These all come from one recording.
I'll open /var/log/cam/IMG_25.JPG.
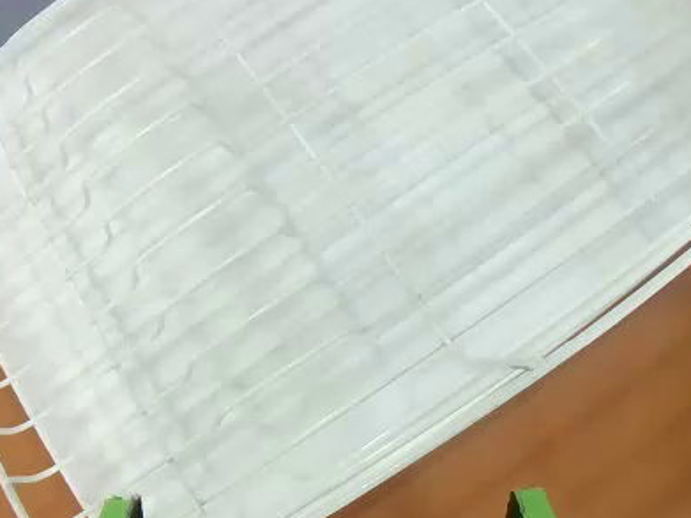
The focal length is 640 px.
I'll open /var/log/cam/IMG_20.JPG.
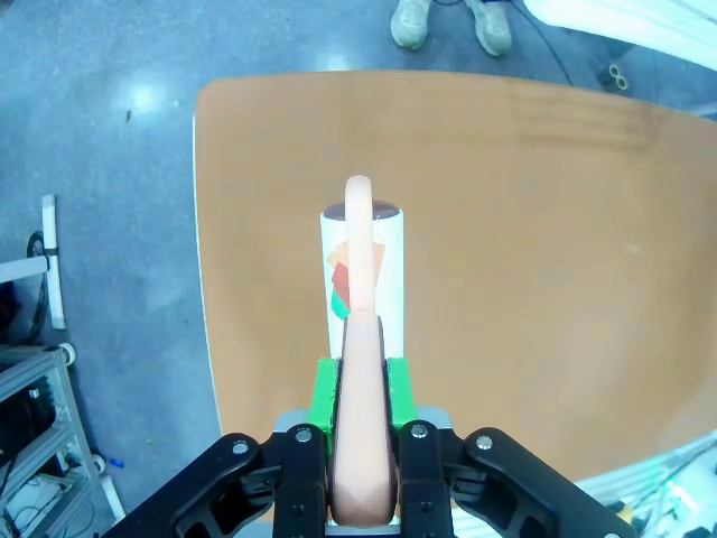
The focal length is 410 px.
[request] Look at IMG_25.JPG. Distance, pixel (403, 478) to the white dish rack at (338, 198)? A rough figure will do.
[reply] approx. 0.14 meters
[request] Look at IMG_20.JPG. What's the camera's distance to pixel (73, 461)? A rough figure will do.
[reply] approx. 1.20 meters
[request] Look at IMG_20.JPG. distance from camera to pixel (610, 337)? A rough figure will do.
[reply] approx. 0.50 meters
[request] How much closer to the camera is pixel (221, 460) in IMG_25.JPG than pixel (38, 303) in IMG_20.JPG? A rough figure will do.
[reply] 0.97 meters
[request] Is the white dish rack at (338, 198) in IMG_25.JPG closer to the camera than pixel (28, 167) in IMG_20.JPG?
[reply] yes
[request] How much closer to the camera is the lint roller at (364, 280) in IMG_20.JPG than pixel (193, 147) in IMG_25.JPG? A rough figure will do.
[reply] 0.15 meters
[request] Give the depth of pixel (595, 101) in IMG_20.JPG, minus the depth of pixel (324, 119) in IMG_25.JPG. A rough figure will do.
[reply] 0.14 meters
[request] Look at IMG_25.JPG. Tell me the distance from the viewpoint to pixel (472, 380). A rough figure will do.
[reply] approx. 0.28 meters
